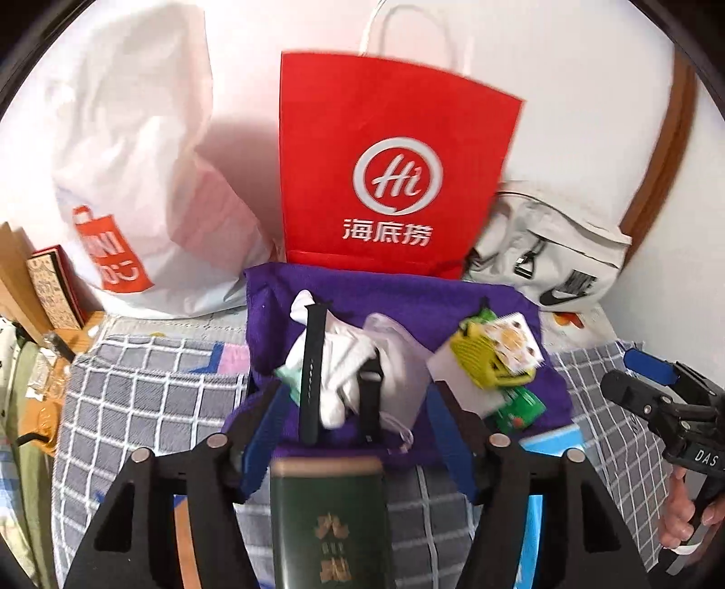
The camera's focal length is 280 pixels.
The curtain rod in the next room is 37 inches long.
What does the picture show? A robot's black gripper reaches over a purple container of assorted items on a checked cloth, with shopping bags behind it.
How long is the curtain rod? 37 inches
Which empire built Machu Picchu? The Inca Empire built Machu Picchu.
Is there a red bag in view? Yes, there is.
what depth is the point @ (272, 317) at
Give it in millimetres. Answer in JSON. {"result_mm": 277}
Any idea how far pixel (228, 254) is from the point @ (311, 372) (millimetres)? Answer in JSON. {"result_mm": 144}
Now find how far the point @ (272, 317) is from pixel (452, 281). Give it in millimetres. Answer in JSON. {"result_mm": 222}
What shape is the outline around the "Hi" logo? It is a circle.
